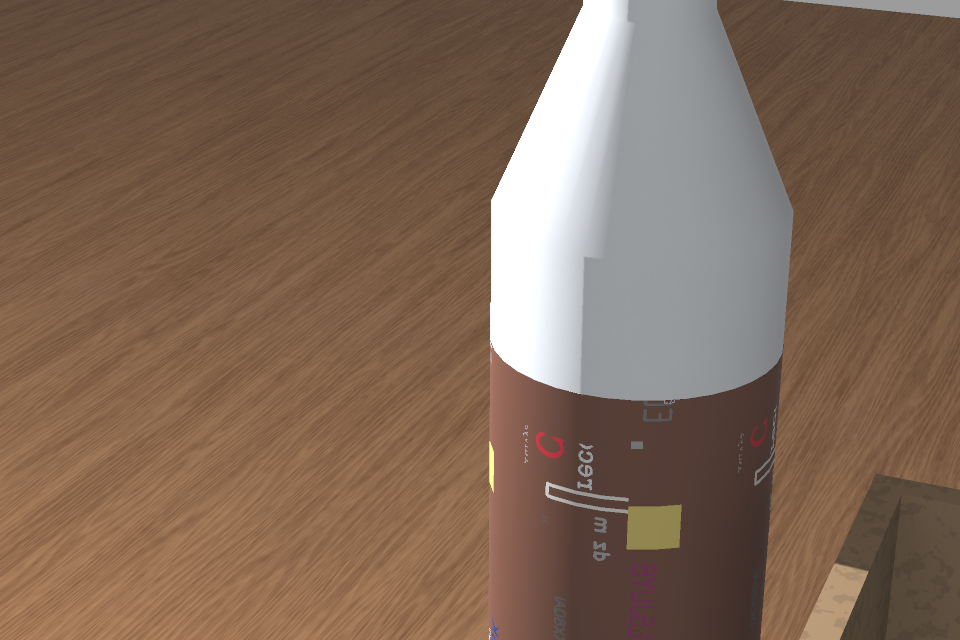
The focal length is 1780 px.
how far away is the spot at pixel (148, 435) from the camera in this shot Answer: 2.53 metres.
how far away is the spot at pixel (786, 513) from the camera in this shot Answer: 2.33 metres.
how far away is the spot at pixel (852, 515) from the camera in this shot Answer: 2.33 metres.
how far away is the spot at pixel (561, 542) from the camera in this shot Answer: 0.45 metres.
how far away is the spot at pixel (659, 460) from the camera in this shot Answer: 0.44 metres.
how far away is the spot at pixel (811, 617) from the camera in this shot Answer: 0.40 metres.
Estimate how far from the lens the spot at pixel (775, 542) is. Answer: 2.26 metres.
